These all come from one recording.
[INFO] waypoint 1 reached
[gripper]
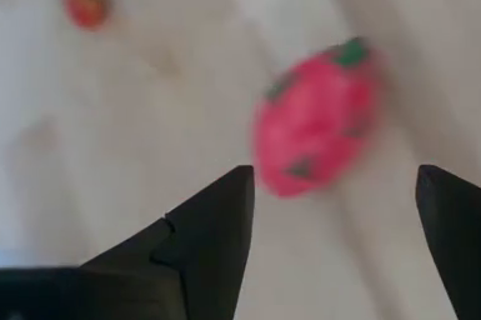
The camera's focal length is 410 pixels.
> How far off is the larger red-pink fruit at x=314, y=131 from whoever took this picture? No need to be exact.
16 cm
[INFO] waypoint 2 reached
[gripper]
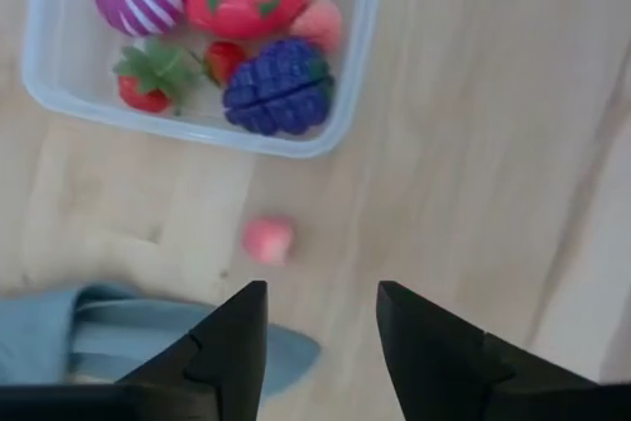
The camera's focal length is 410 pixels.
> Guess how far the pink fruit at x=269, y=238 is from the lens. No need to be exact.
24 cm
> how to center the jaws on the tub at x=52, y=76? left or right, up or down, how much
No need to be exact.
left 14 cm, then up 6 cm
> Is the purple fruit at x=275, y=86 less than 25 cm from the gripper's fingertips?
yep
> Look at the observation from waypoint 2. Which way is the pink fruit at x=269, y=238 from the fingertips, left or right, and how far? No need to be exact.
left 2 cm
